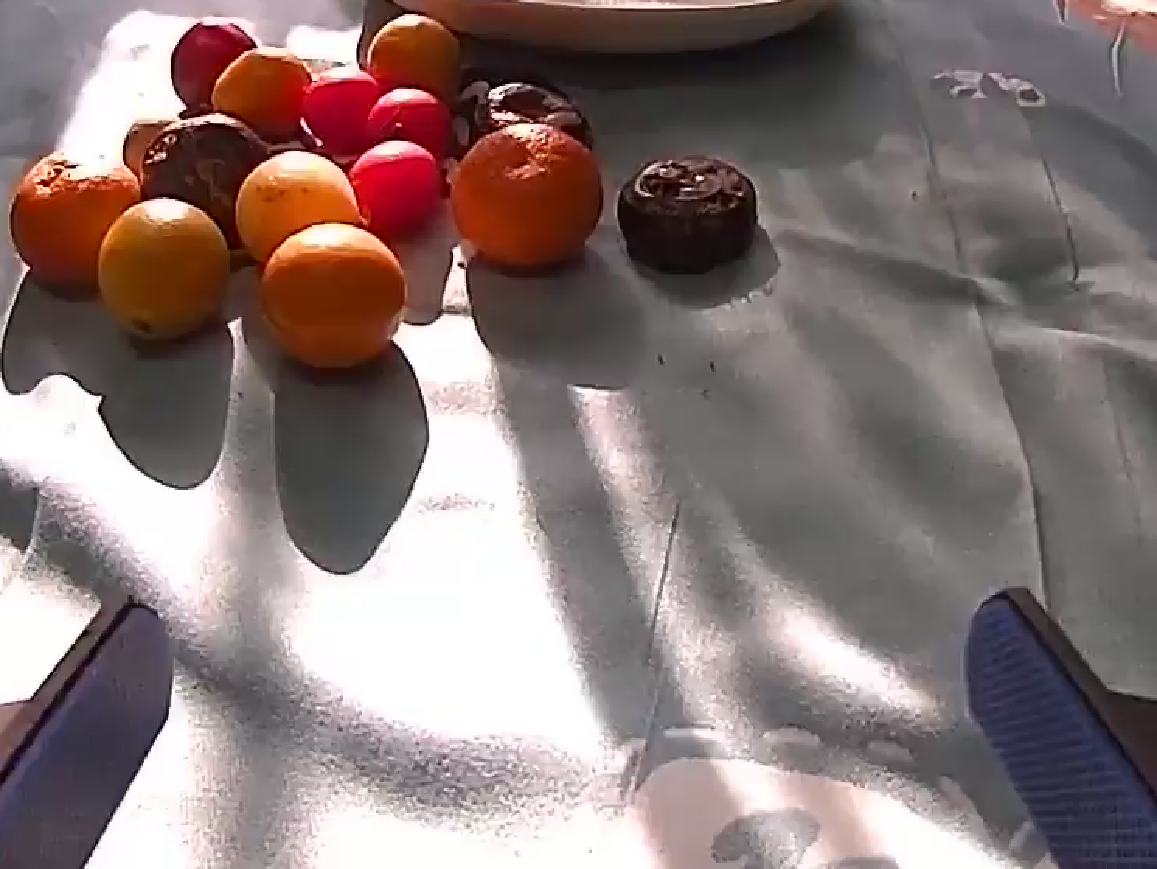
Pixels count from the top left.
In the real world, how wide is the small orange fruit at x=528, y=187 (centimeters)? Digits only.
4.5
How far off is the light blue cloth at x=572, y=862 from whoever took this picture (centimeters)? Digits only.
13.5
